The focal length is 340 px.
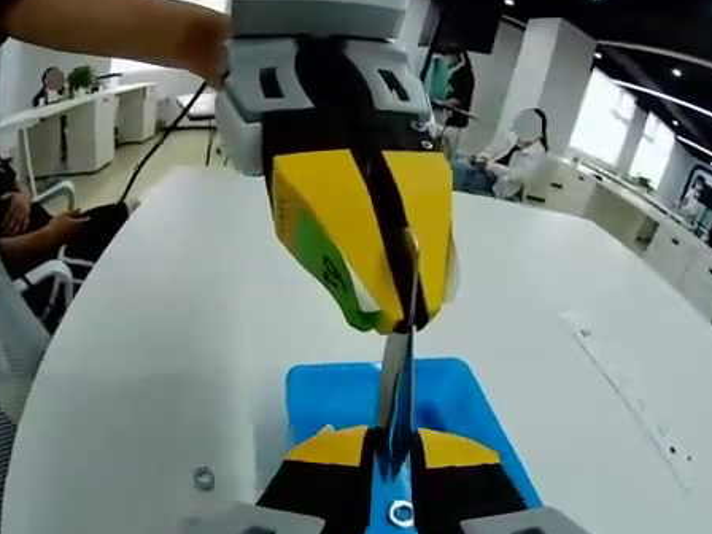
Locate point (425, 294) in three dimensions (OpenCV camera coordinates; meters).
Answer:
(0.016, 0.007, 0.079)

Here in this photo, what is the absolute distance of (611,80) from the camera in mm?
3392

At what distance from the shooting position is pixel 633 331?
14.96 inches

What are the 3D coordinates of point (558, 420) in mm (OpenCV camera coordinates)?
(178, 138, 238)

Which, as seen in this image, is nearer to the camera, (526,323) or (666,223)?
(526,323)

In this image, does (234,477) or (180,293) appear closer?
(234,477)

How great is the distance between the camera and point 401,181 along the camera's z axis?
0.299ft

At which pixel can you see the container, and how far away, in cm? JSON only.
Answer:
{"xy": [337, 399], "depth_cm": 20.8}

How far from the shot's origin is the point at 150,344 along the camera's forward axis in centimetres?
24.1

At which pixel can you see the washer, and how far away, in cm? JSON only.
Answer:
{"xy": [401, 512], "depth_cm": 16.2}

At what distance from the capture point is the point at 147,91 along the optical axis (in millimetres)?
2910

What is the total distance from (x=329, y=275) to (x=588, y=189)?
10.277 ft

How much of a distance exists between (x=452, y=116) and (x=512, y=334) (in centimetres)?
217.5

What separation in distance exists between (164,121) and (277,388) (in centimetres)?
461.4

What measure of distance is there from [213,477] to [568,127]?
15.404 ft

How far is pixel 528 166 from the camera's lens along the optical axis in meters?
1.938

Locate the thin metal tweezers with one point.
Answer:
[396,369]

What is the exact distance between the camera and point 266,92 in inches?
3.93

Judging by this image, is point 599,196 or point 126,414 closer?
point 126,414

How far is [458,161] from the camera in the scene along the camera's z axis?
2.082 m
